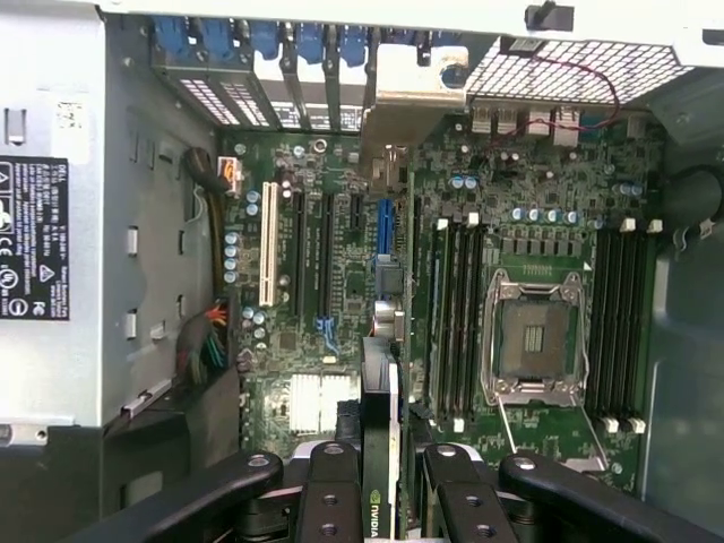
Input: is the green motherboard at (328, 338) further away than 700mm from cam
Output: no
Input: The gpu at (380, 451) or the spot at (63, 70), which one's closer?
Output: gpu at (380, 451)
Input: How far off is the open processor socket at (534, 338) from whoever took this picture, in millimeters?
Output: 332
Input: The spot at (715, 370) — depth, in millimeters?
Output: 280
Input: Compute the norm of the vector from the open processor socket at (534, 338) to the green motherboard at (328, 338). In millimeters, please.
Output: 154
Input: Please tell me the depth of the spot at (365, 82) as seen from the camera. In millimeters, please.
Output: 222
